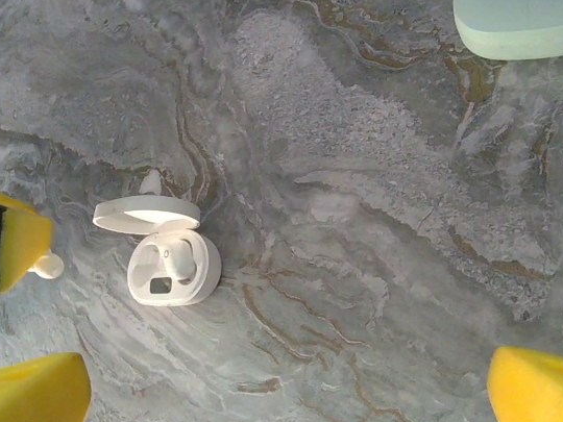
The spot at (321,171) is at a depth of 20.7 centimetres.
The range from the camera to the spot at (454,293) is 16.1 centimetres.
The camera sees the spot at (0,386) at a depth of 7.4 centimetres.
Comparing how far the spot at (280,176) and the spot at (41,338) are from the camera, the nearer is the spot at (280,176).
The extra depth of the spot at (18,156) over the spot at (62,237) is 6.9 centimetres.
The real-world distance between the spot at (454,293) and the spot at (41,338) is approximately 27.6 centimetres.
